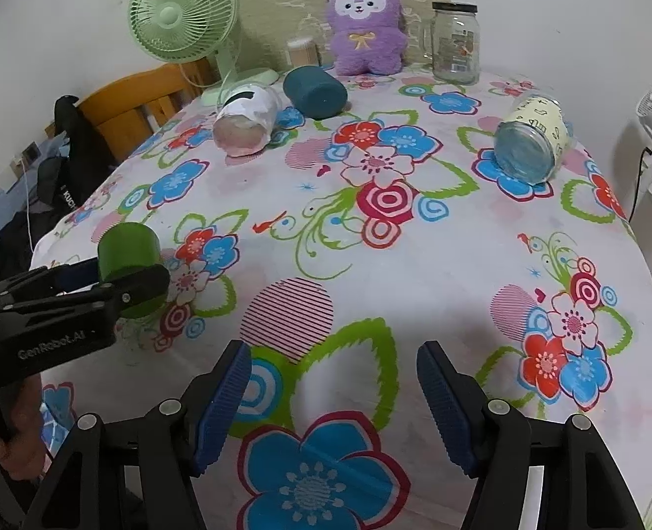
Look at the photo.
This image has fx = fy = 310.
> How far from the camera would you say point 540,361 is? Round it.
13 centimetres
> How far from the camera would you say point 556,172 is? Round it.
23 centimetres
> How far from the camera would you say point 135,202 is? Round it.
33 centimetres
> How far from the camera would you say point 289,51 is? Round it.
51 centimetres
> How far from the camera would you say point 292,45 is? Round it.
50 centimetres
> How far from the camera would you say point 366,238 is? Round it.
21 centimetres
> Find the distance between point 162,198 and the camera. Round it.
31 centimetres
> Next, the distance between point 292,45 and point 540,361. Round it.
65 centimetres
